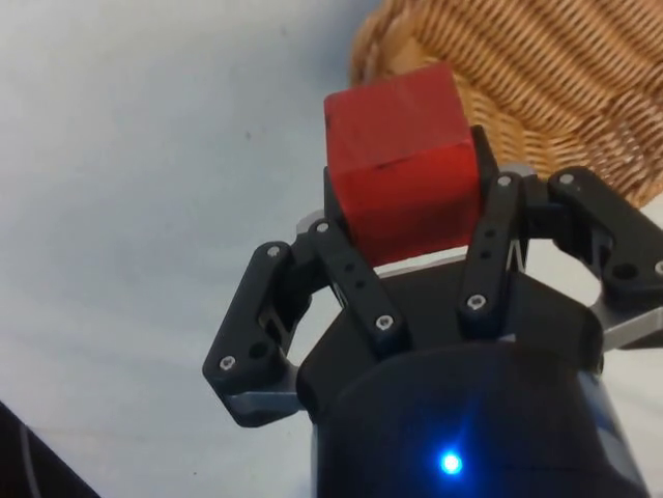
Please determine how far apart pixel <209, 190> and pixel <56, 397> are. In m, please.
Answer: 0.293 m
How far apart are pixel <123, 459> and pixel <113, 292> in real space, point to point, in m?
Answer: 0.271 m
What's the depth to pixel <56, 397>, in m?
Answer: 0.579 m
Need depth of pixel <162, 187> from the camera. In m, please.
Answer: 0.411 m
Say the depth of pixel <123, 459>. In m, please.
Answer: 0.670 m
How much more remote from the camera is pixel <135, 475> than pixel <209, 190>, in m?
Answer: 0.284 m
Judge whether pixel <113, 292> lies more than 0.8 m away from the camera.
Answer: no
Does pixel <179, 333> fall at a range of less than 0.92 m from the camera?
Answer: yes
